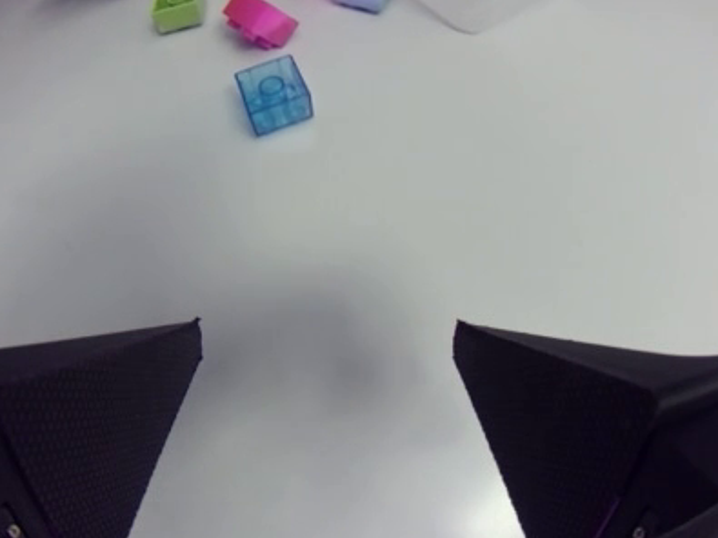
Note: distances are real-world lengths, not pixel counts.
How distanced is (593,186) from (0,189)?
0.363m

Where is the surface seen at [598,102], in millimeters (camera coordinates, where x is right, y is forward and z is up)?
(153, 212, 99)

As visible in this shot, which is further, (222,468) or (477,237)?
(477,237)

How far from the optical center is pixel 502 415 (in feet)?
0.283

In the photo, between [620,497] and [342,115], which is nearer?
[620,497]

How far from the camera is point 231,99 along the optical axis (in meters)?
0.208

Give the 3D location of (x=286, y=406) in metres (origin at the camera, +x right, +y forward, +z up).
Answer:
(-0.030, 0.165, -0.058)

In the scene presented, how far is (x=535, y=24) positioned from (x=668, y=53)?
0.432ft

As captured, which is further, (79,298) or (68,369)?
(79,298)

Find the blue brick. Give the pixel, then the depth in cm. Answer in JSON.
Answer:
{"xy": [273, 97], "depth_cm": 18.7}

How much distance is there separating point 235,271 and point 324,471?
0.096 meters

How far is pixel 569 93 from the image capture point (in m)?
0.214

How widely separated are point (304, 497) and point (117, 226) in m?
0.159

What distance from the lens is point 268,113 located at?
0.189 meters

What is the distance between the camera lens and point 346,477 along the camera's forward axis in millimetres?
157

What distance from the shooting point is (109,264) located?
18.1 centimetres

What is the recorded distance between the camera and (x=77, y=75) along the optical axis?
218 millimetres

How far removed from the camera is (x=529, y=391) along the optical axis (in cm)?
7.6
